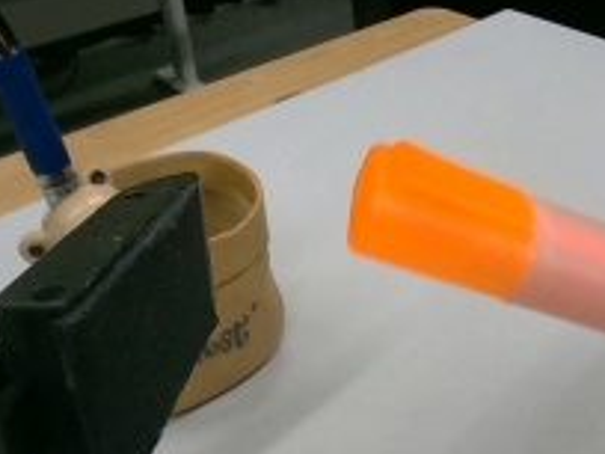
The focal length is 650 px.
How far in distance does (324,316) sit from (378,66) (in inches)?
11.01

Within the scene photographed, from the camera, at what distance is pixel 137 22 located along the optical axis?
2.28 metres

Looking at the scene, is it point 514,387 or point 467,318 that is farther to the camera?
point 467,318

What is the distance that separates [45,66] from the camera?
6.963 ft

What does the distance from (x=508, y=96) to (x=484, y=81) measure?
0.092ft

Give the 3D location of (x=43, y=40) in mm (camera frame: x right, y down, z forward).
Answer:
(-633, -464, 1729)

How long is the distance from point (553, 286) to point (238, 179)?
6.28 inches

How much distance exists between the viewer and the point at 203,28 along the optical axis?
7.829 feet

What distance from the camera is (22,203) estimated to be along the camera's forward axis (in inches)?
16.90

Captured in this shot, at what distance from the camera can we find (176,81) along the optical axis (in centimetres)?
195.0

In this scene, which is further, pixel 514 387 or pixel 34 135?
pixel 514 387

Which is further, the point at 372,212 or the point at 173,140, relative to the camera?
the point at 173,140

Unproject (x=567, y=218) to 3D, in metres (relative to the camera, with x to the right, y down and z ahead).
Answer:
(0.057, -0.002, 0.131)

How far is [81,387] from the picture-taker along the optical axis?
0.240 feet

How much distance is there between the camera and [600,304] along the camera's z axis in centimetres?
12.8

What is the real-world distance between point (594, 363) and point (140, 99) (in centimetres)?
183.6

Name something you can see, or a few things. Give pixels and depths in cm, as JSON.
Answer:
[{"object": "orange cap", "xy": [446, 218], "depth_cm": 12.2}]

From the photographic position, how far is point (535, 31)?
0.56m
